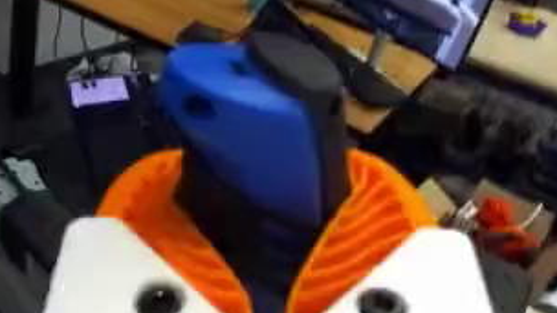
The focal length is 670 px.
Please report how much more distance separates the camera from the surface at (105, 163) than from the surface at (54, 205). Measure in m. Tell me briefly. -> 0.48 m behind.
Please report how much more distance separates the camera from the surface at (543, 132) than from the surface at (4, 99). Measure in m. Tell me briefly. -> 1.25 m behind.
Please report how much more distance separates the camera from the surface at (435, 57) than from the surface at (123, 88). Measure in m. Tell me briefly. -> 0.35 m behind.
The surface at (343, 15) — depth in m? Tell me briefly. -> About 2.20 m from the camera.
